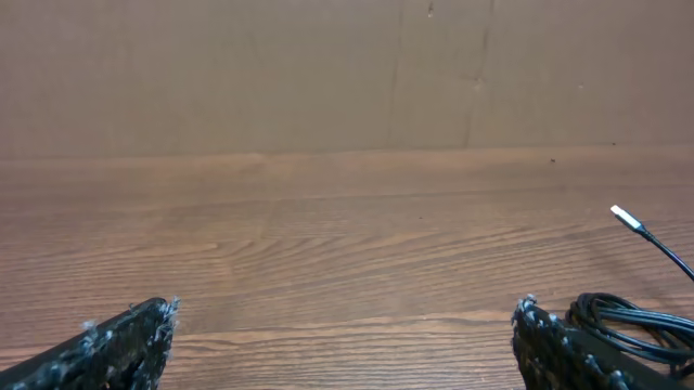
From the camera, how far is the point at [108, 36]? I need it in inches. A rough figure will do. 20in.
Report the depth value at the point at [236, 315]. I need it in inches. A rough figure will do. 12in.
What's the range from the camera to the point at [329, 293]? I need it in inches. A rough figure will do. 13in.
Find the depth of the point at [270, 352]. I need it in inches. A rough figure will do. 11in.
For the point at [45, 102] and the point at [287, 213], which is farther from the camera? The point at [45, 102].
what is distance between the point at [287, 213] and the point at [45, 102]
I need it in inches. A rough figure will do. 17in.
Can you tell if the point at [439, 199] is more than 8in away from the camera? Yes.
